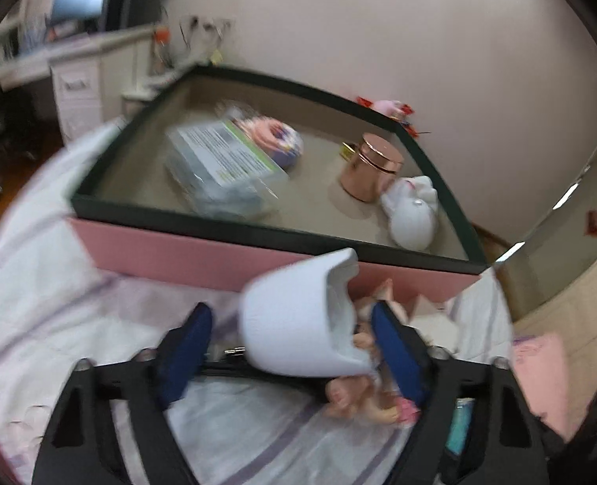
Measured from the camera, the white shell at (x=295, y=324) is 4 inches away.
From the camera's viewpoint, the closer of the surface at (x=373, y=54) and the surface at (x=387, y=93) is the surface at (x=373, y=54).
Depth-wise, of the surface at (x=390, y=238) and the surface at (x=374, y=360), the nearer is the surface at (x=374, y=360).
The distance from the camera to the surface at (x=358, y=147) is 8 inches.
The distance from the camera to the surface at (x=275, y=78) comes out to 9 inches.
In camera coordinates, the surface at (x=425, y=82) has a depth of 40 inches.
